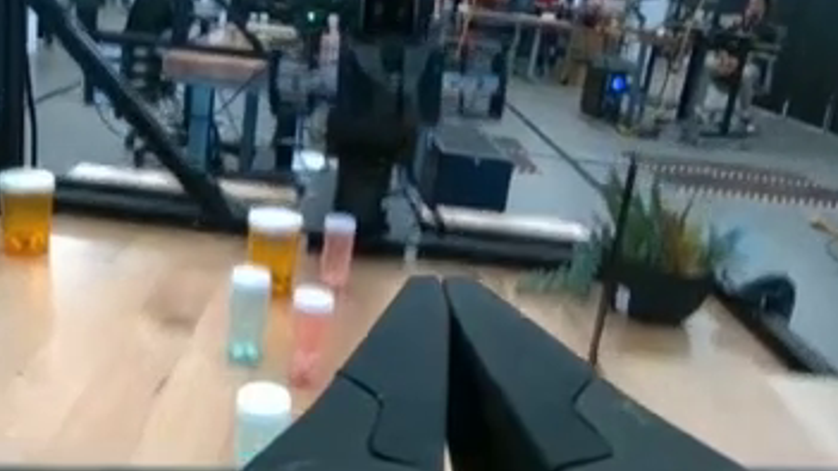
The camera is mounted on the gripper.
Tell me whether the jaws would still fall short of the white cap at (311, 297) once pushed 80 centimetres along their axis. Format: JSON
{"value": false}

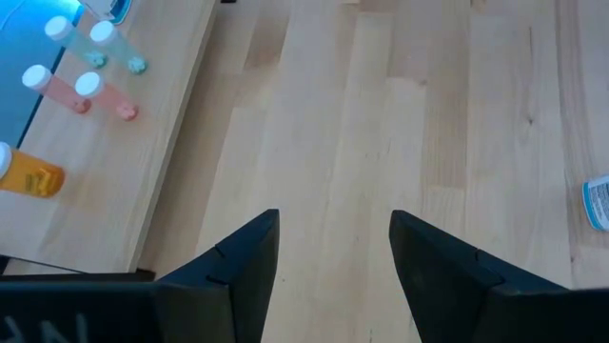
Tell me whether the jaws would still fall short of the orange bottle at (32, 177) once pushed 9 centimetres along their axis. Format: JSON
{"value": true}

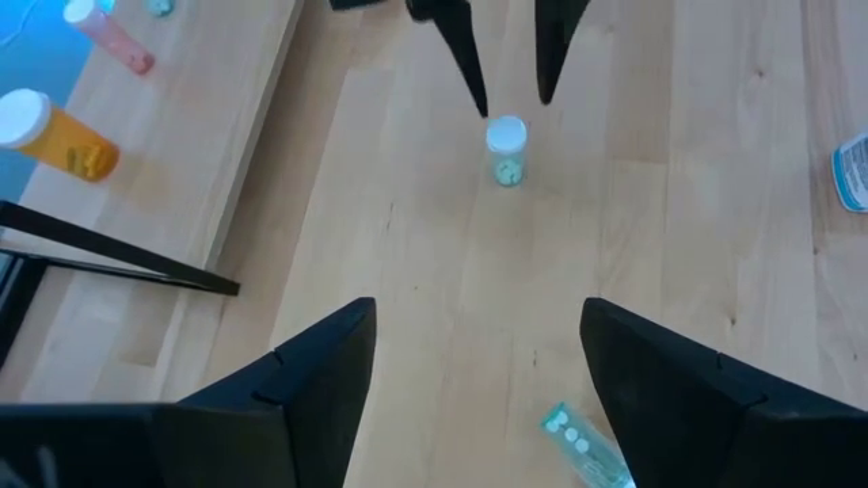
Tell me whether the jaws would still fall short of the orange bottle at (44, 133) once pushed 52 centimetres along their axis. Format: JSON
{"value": false}

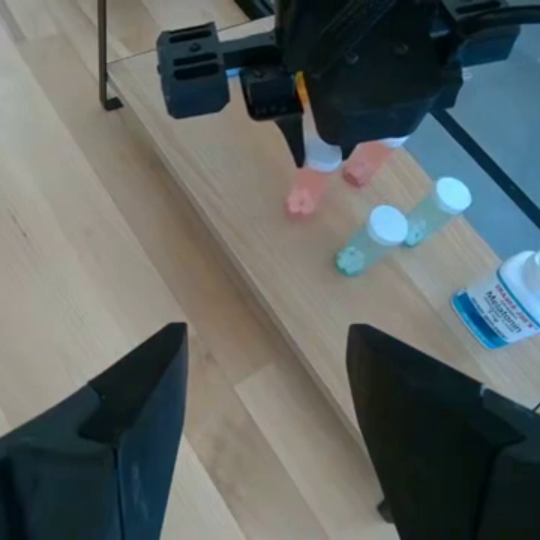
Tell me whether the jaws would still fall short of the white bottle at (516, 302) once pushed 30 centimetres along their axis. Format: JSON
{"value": false}

